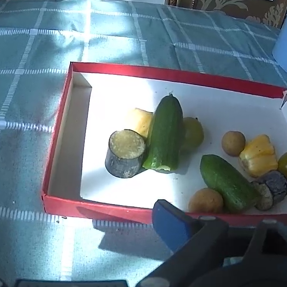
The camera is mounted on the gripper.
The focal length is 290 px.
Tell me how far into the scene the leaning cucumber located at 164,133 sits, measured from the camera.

The camera is 26.5 cm from the leaning cucumber located at 164,133.

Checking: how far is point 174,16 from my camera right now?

Estimated at 56.0 cm.

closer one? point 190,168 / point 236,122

Should be point 190,168.

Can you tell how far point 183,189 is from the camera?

Roughly 27.8 cm.

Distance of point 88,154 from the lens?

28.2 cm from the camera.

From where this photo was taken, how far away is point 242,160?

Roughly 30.5 cm.

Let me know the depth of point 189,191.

It's 27.7 cm away.

